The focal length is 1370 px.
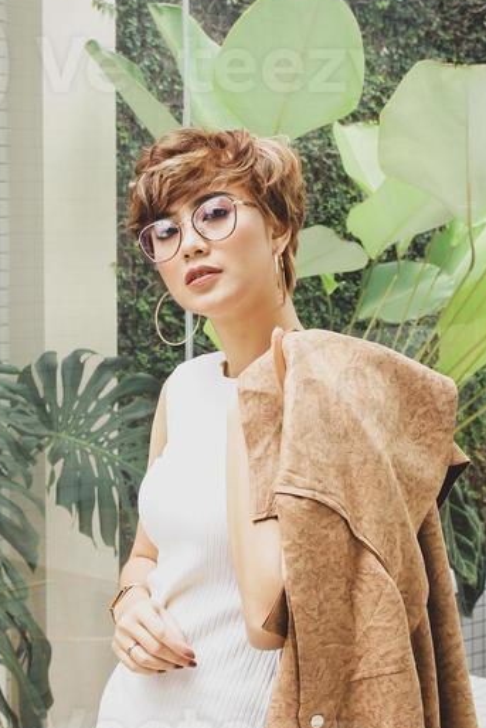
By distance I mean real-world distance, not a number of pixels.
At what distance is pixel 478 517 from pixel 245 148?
5.50ft

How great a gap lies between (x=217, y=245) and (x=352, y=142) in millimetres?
1227

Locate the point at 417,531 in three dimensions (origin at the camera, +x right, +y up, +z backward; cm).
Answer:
(15, -15, -120)

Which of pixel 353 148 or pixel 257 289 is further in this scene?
pixel 353 148

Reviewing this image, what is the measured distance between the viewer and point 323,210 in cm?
254

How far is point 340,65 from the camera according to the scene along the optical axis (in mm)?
2119

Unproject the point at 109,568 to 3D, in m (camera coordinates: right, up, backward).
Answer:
(-0.20, -0.30, -2.02)

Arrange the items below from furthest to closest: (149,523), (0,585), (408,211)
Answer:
(408,211) > (0,585) > (149,523)

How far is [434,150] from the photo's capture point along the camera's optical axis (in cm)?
202

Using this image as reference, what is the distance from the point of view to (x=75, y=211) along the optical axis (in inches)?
77.8

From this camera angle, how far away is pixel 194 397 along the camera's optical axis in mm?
1356

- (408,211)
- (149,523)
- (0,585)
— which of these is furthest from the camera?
(408,211)

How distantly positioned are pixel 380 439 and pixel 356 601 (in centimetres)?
14

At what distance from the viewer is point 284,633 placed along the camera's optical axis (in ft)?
3.71

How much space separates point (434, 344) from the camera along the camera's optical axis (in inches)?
106

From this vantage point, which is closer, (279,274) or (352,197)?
(279,274)

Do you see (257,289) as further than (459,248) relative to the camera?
No

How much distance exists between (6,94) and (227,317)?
29.4 inches

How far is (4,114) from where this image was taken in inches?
75.2

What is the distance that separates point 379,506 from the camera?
1131mm

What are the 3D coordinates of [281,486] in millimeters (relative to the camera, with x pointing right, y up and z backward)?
(31, -99, -1106)

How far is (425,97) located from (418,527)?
92 cm

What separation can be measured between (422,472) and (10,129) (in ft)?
3.15
